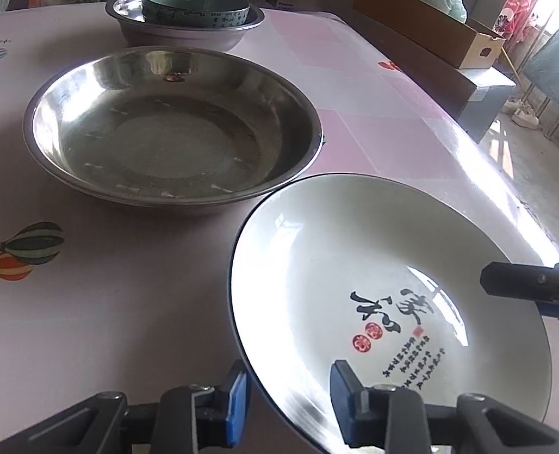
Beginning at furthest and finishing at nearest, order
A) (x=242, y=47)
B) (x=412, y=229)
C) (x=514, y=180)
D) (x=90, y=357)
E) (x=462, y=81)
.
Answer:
(x=514, y=180)
(x=462, y=81)
(x=242, y=47)
(x=412, y=229)
(x=90, y=357)

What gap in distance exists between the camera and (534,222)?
0.334 metres

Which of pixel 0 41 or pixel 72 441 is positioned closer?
pixel 72 441

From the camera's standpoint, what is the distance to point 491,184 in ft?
1.173

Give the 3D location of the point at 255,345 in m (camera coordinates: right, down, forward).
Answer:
(-0.009, 0.047, 0.155)

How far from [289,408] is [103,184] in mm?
175

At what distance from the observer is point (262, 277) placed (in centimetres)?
19.1

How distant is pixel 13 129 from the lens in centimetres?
25.6

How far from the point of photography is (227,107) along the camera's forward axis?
31.1 centimetres

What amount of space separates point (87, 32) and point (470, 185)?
0.441 metres

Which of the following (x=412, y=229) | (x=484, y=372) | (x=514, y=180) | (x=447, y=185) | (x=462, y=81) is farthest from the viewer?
(x=514, y=180)

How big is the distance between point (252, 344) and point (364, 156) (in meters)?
0.223

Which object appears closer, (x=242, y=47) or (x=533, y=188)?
(x=242, y=47)

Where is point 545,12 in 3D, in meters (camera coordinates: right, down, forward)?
(1.648, -1.432, 1.899)

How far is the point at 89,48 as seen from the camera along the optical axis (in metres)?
0.367

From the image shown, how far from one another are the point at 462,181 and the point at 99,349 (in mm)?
322

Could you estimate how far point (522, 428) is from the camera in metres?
0.068

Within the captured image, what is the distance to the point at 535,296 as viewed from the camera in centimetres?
17.9

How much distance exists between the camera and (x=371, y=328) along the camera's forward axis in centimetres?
20.4

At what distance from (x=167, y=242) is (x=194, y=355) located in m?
0.069

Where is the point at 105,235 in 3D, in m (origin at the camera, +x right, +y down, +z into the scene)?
(-0.097, 0.003, 0.211)

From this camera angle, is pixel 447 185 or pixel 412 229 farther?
pixel 447 185

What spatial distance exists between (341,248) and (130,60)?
0.731ft
